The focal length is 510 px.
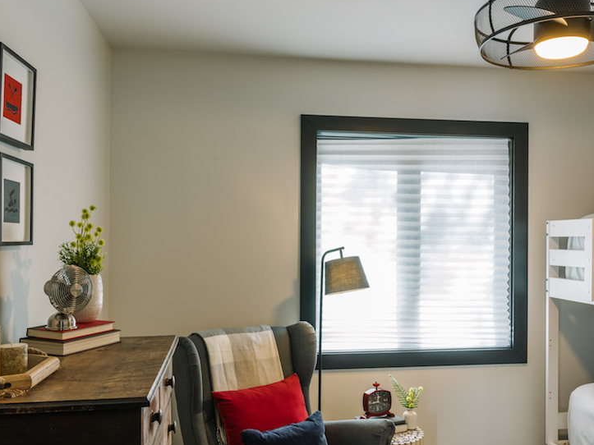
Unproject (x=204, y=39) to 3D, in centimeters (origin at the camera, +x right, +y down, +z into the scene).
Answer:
(-49, -99, 283)

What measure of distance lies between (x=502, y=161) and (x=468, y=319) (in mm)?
1025

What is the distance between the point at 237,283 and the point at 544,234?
193 cm

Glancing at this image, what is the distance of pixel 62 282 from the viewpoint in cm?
159

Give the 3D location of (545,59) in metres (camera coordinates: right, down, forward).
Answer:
(0.87, -0.57, 1.76)

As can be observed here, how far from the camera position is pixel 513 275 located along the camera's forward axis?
3129 millimetres

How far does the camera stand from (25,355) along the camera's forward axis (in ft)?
4.24

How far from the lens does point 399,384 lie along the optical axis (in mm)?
2982

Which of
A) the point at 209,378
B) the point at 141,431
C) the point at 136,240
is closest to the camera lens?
the point at 141,431

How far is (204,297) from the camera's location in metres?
2.97

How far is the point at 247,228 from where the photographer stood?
3.00 metres

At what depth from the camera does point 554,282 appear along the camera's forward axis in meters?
2.86

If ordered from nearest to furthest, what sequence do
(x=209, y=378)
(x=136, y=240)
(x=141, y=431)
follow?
(x=141, y=431) < (x=209, y=378) < (x=136, y=240)

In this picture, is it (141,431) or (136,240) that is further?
(136,240)

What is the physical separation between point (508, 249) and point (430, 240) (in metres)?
0.51

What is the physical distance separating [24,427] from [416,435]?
203cm

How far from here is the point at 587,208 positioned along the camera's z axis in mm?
3192

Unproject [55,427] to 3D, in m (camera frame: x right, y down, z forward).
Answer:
(-0.51, 0.43, 1.10)

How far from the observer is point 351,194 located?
3114 millimetres

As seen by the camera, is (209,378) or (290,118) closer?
(209,378)

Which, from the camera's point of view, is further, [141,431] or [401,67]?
[401,67]

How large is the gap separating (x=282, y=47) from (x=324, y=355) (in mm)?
1791

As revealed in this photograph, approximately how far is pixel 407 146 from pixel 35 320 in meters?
2.20
